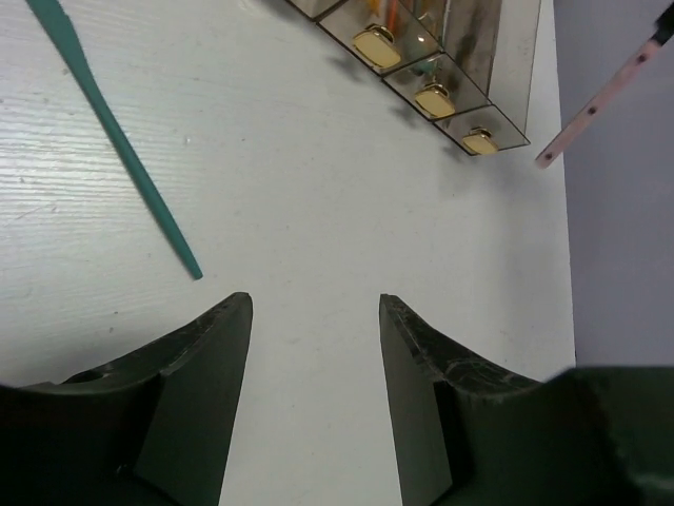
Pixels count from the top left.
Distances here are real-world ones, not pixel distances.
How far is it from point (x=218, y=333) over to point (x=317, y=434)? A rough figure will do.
243 mm
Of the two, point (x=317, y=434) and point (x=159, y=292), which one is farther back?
point (x=317, y=434)
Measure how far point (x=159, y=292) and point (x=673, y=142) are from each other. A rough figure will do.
726 mm
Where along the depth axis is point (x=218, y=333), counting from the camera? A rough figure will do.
107 mm
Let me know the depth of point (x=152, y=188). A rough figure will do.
237 mm
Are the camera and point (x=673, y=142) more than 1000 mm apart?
no
